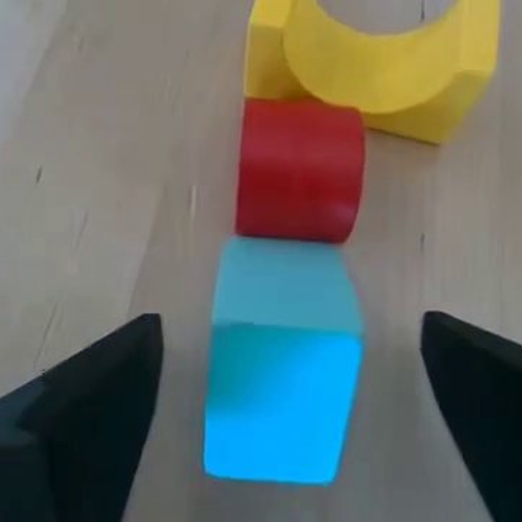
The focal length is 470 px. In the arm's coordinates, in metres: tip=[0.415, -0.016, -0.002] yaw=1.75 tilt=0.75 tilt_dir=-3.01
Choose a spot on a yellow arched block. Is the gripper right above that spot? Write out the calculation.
Yellow arched block: pixel (377, 58)
Spot straight below the gripper: (296, 336)
Gap right in the picture ≈ 0.024 m
Gap up in the picture ≈ 0.077 m
Picture right, in the arm's axes = (cos(yaw), sin(yaw)) = (cos(1.75), sin(1.75)) = (-0.178, 0.984)
Picture up, in the arm's axes = (-sin(yaw), cos(yaw)) = (-0.984, -0.178)
Move = gap right × picture right + gap up × picture up = 0.024 × (-0.178, 0.984) + 0.077 × (-0.984, -0.178) = (-0.080, 0.010) m
Target = tip + move = (0.415, -0.016) + (-0.080, 0.010) = (0.335, -0.006) m
Length of the move = √((-0.080)² + 0.010²) = 0.081 m
Lined up (within 0.02 m)? 0.081 ≥ 0.02, so no
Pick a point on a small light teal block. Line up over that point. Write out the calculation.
Small light teal block: pixel (280, 380)
Spot straight below the gripper: (296, 336)
Gap right in the picture ≈ -0.007 m
Gap up in the picture ≈ -0.014 m
Picture right, in the arm's axes = (cos(yaw), sin(yaw)) = (cos(1.75), sin(1.75)) = (-0.178, 0.984)
Picture up, in the arm's axes = (-sin(yaw), cos(yaw)) = (-0.984, -0.178)
Move = gap right × picture right + gap up × picture up = -0.007 × (-0.178, 0.984) + (-0.014) × (-0.984, -0.178) = (0.015, -0.004) m
Target = tip + move = (0.415, -0.016) + (0.015, -0.004) = (0.430, -0.020) m
Length of the move = √(0.015² + (-0.004)²) = 0.016 m
Already lined up (within 0.02 m)? 0.016 < 0.02, so yes
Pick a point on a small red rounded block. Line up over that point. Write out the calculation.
Small red rounded block: pixel (297, 170)
Spot straight below the gripper: (296, 336)
Gap right in the picture ≈ -0.001 m
Gap up in the picture ≈ 0.034 m
Picture right, in the arm's axes = (cos(yaw), sin(yaw)) = (cos(1.75), sin(1.75)) = (-0.178, 0.984)
Picture up, in the arm's axes = (-sin(yaw), cos(yaw)) = (-0.984, -0.178)
Move = gap right × picture right + gap up × picture up = -0.001 × (-0.178, 0.984) + 0.034 × (-0.984, -0.178) = (-0.033, -0.007) m
Target = tip + move = (0.415, -0.016) + (-0.033, -0.007) = (0.382, -0.023) m
Length of the move = √((-0.033)² + (-0.007)²) = 0.034 m
Already lined up (within 0.02 m)? 0.034 ≥ 0.02, so no
